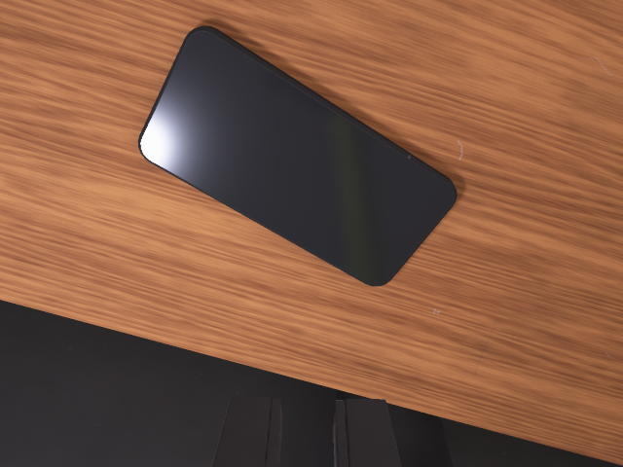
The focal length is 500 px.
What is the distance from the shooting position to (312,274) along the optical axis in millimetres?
284

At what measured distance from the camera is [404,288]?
285 mm

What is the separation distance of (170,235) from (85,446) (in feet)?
0.708

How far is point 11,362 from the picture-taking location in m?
0.428

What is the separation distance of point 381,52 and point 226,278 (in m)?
0.148

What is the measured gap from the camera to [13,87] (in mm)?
243

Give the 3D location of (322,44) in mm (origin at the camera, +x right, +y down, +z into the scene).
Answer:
(5, -86, 227)

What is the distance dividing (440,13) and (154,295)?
0.702 feet

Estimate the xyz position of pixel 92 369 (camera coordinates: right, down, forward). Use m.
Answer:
(-0.195, 0.121, 0.447)

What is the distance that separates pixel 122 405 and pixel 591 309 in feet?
1.193

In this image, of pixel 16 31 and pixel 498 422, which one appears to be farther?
pixel 498 422

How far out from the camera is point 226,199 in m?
0.256

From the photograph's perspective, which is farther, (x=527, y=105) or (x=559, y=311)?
(x=559, y=311)

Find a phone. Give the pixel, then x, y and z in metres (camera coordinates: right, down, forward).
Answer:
(291, 160), at (-0.010, -0.036, 0.245)

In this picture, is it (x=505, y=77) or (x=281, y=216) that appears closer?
(x=505, y=77)

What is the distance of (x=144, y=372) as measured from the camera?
18.17 inches

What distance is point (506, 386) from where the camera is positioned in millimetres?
315

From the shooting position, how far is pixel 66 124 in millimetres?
250
